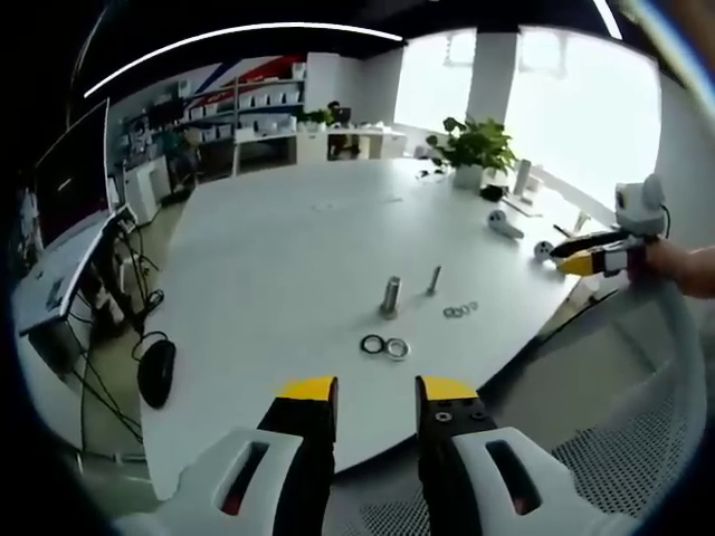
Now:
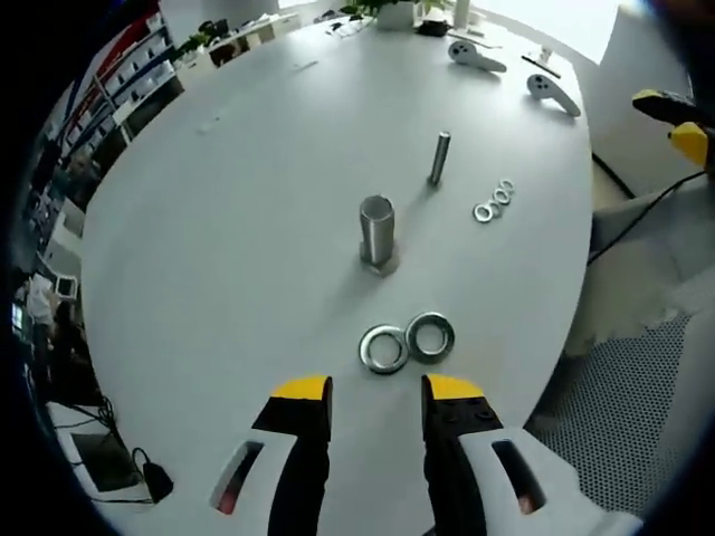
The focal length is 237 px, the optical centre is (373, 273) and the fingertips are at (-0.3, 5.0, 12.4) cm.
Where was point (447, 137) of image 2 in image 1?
[440, 266]
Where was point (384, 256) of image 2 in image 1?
[391, 306]
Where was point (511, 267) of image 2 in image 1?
[454, 340]
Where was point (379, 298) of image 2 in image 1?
[380, 326]
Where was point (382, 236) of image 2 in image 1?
[393, 293]
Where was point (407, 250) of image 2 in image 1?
[403, 313]
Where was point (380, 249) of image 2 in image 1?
[391, 301]
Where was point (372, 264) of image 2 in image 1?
[384, 310]
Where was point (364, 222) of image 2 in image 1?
[388, 287]
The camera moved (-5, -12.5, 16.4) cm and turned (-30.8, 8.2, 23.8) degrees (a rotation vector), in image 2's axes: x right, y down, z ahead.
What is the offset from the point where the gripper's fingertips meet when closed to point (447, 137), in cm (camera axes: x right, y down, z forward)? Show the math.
Same point in image 1: (440, 266)
Lens distortion: too large to triangulate
Estimated depth ≈ 14.8 cm
Right of the camera ≈ 5.4 cm
Down from the camera ≈ -10.0 cm
From the fingertips = (right, down, depth) - fingertips = (5.4, -10.0, 14.8) - (-0.3, 5.0, 12.4) = (5.7, -15.0, 2.4) cm
Between the fingers? no
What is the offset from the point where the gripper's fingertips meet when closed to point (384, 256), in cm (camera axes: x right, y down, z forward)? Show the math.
Same point in image 1: (391, 306)
Lens distortion: small
Corrected for the turn = (391, 306) rotated by (30.8, -8.2, -23.8) degrees = (342, 173)
Disparity in y = 173 - 256 = -83 px
Pixels from centre = 173 - 273 = -100 px
Depth = (focal length × move down - pixels from centre × move ahead) / disparity = (237 × (-12.5) - (-100) × 16.4) / (-83) = (-2962.5 - (-1640)) / (-83) = -1322.5 / (-83) = 15.9 cm
Right of the camera = (x - centre x) × depth / focal length = (384 - 373) × 15.9 / 237 = 0.7 cm
Down from the camera = (y - centre y) × depth / focal length = (256 - 273) × 15.9 / 237 = -1.1 cm
From the fingertips = (right, down, depth) - fingertips = (0.7, -1.1, 15.9) - (-0.3, 5.0, 12.4) = (1.0, -6.1, 3.5) cm
Between the fingers? no
